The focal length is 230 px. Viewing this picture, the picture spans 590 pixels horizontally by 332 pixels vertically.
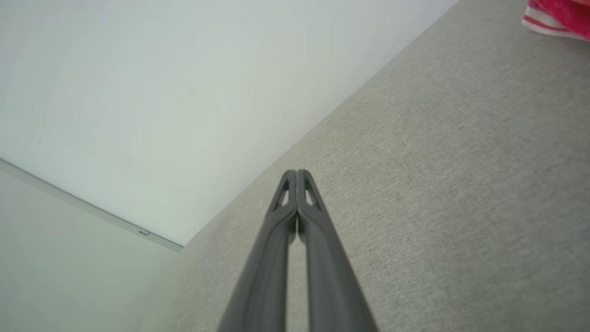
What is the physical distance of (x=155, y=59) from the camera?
0.569 m

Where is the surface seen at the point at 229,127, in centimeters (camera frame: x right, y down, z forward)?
(-18.7, -10.5, 66.4)

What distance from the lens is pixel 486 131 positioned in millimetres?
177

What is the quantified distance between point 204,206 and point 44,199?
1.794 ft

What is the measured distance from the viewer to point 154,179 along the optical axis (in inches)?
31.08

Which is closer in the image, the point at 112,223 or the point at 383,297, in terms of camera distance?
the point at 383,297

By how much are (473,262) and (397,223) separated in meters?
0.058

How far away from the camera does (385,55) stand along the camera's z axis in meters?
0.542

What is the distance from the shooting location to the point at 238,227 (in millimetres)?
418

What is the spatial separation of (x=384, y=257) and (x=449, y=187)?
7.5cm

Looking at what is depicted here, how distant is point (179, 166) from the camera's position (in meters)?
0.753

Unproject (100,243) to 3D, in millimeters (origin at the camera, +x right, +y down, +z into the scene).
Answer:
(-722, 304, 818)

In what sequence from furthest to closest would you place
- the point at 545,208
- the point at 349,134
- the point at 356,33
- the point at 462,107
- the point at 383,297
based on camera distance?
the point at 356,33, the point at 349,134, the point at 462,107, the point at 383,297, the point at 545,208

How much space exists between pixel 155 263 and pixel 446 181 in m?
1.089

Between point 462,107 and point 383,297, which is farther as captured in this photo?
point 462,107

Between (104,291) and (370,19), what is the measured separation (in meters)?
1.155

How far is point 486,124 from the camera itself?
180 millimetres

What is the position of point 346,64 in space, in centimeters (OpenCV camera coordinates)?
(13.2, -24.3, 55.9)

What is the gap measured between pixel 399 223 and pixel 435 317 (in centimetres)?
6.8

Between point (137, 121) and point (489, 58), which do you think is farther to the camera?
point (137, 121)

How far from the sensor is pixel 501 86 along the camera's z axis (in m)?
0.189

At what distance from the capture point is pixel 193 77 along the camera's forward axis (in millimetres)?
590

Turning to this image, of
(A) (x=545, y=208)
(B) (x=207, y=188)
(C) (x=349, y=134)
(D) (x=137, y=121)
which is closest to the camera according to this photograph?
(A) (x=545, y=208)
